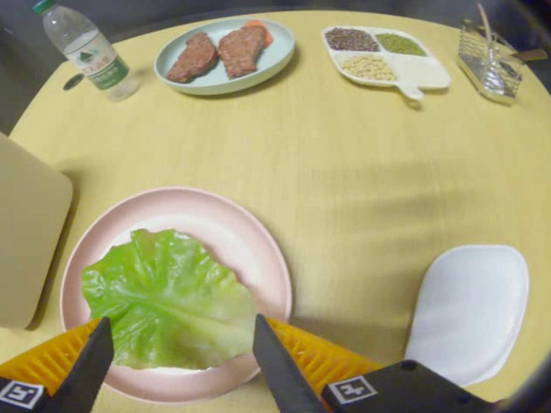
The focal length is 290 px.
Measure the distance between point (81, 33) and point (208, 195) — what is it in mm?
305

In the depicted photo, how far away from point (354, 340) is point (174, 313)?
0.145 meters

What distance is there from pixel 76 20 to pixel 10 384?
42.3 cm

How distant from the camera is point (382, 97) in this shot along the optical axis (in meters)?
0.309

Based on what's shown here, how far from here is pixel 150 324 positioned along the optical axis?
0.192 metres

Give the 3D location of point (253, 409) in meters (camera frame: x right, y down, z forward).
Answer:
(-0.001, 0.183, 0.174)

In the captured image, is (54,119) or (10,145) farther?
(54,119)

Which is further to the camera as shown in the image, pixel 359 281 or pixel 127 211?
pixel 127 211

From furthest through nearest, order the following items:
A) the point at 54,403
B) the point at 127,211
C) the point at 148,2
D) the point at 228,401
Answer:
the point at 148,2
the point at 127,211
the point at 228,401
the point at 54,403

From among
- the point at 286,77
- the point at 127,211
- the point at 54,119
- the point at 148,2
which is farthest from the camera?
the point at 148,2

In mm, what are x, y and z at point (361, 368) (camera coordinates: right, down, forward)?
(40, 70, 93)

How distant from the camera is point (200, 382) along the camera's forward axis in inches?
7.05

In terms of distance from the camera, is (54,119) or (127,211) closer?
(127,211)

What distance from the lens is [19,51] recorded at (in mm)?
465

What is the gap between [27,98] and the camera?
0.552 m

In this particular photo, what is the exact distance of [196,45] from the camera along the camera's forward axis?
0.381 m

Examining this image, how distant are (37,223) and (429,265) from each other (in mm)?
391

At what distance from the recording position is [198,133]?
12.50 inches

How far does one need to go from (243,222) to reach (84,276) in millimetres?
155

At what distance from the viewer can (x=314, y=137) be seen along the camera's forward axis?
29.3cm

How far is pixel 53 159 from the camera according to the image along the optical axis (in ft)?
1.126

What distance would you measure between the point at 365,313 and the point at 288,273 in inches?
2.97

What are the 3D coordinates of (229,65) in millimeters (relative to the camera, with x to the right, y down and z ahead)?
(-49, -218, 339)
